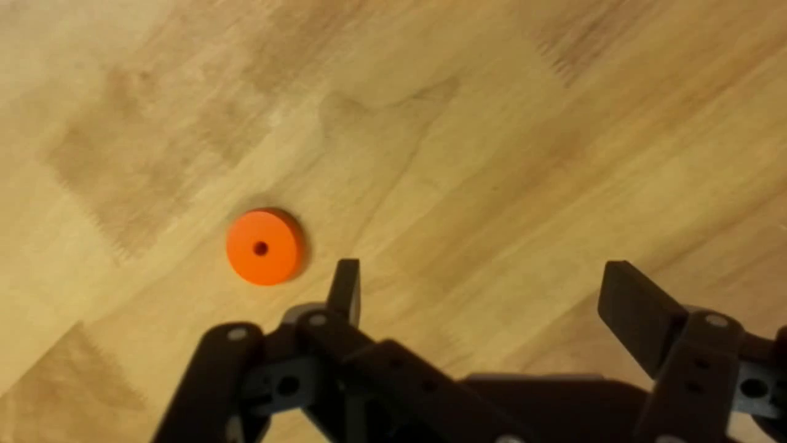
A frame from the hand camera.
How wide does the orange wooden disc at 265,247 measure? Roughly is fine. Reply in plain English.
38 millimeters, roughly.
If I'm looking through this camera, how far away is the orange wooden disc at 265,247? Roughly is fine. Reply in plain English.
Maybe 221 millimeters.
